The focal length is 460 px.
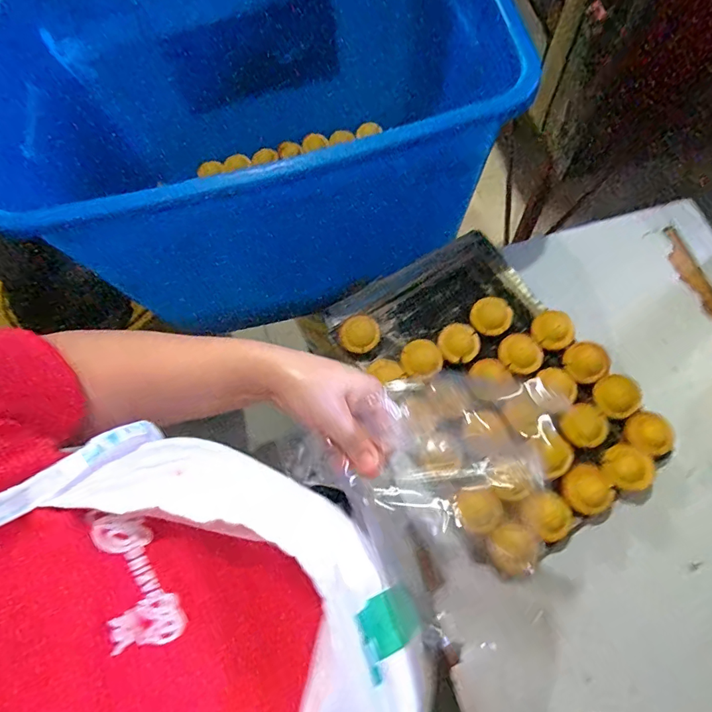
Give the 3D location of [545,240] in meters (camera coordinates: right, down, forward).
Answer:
(0.336, -0.204, 0.825)

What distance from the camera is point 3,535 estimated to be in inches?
7.47

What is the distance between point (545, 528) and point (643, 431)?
0.664 ft

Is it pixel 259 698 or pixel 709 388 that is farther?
pixel 709 388

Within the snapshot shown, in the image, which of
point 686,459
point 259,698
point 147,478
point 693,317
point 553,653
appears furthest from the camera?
point 693,317

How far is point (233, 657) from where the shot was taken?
0.737ft

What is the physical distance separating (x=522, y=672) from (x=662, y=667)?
0.186 m

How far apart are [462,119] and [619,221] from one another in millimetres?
426

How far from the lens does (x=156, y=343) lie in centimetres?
41.1

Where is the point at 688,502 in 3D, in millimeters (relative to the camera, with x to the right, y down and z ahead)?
(465, 205, 649)

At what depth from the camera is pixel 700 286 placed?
78.7cm

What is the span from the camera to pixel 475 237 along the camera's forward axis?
0.818 meters

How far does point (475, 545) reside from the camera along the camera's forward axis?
0.637 m

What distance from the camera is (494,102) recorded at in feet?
1.974

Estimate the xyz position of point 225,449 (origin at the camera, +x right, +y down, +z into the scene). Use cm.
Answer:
(-9.6, 6.9, 34.0)

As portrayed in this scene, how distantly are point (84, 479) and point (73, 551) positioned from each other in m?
0.038

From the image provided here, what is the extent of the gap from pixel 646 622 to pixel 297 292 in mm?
684

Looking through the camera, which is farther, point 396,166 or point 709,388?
point 709,388

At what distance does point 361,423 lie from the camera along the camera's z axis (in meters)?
0.385

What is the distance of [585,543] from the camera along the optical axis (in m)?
0.650

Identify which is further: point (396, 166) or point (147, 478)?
point (396, 166)

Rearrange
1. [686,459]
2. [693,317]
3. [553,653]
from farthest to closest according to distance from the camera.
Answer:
[693,317] > [686,459] > [553,653]

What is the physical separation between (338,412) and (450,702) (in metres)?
0.479
